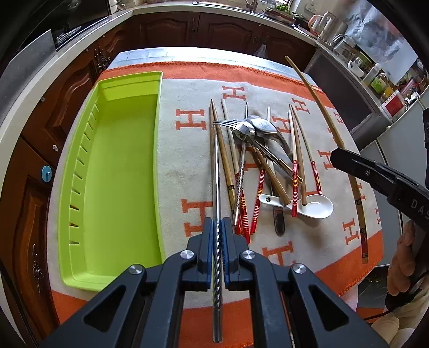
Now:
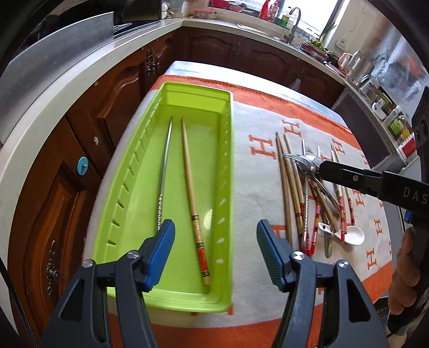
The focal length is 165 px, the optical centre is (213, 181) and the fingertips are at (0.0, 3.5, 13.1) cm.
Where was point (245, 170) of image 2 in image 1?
[165, 148]
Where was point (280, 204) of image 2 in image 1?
[206, 177]
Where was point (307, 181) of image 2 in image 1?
[245, 148]
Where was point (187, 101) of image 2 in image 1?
[125, 92]
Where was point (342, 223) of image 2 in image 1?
[294, 192]
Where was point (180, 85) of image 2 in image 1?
[114, 79]
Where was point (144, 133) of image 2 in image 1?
[83, 137]
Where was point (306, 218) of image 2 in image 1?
[240, 190]
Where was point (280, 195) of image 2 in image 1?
[207, 168]
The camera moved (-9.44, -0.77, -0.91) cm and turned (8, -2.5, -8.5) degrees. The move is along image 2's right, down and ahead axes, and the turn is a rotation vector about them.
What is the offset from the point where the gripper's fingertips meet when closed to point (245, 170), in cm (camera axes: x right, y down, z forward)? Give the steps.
Same point in image 1: (165, 148)
Lens distortion: small
Without the rotation = (165, 148) rotated by (-8, 2.5, 8.5) degrees = (177, 166)
Parallax in x = 177 - 245 = -68 px
Pixels from centre = 177 - 213 = -36 px
Depth = (focal length * move right - pixels from centre * move ahead) / parallax = (165 * (-9.44) - (-36) * (-0.91)) / (-68) = (-1557.6 - 32.76) / (-68) = -1590.36 / (-68) = 23.4 cm
Right of the camera = (x - centre x) * depth / focal length = (245 - 213) * 23.4 / 165 = 4.5 cm
Down from the camera = (y - centre y) * depth / focal length = (170 - 181) * 23.4 / 165 = -1.6 cm
Offset = (right, down, depth) - fingertips = (4.5, -1.6, 23.4) - (0.0, 3.5, 13.1) = (4.5, -5.1, 10.3) cm
Would closing now pinch that exact spot? no
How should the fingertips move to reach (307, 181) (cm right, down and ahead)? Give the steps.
Same point in image 1: (245, 148)
Lens distortion: too large to triangulate
Depth by eye ~ 24.4 cm
Right of the camera ~ 15.7 cm
Down from the camera ~ 0.0 cm
Offset = (right, down, depth) - fingertips = (15.7, 0.0, 24.4) - (0.0, 3.5, 13.1) = (15.7, -3.5, 11.3) cm
Would closing now pinch that exact spot? no
